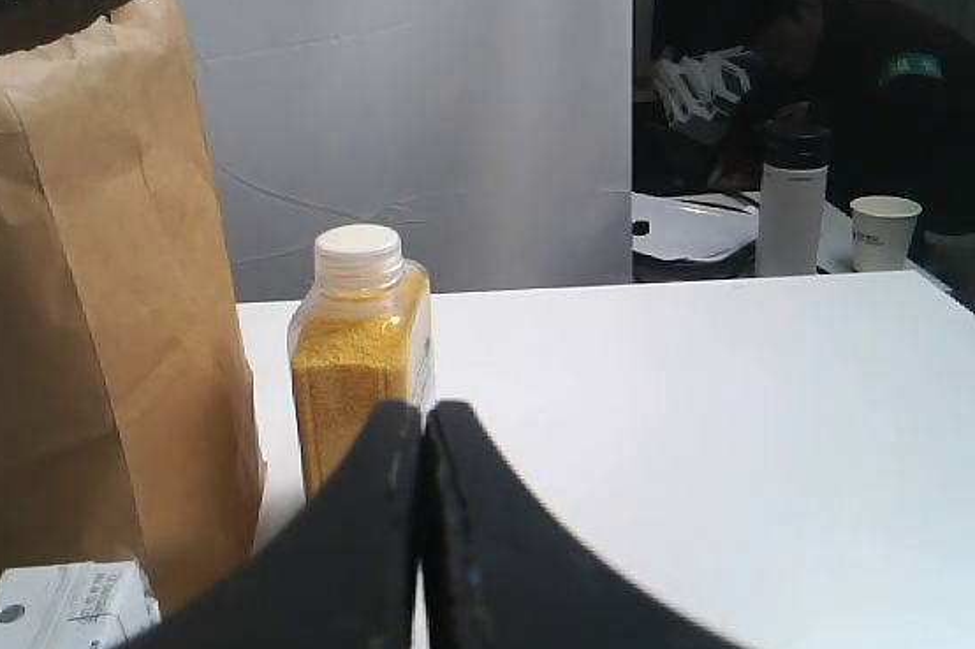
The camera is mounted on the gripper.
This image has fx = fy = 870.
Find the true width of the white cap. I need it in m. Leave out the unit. 0.039
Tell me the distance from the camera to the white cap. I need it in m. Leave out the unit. 0.379
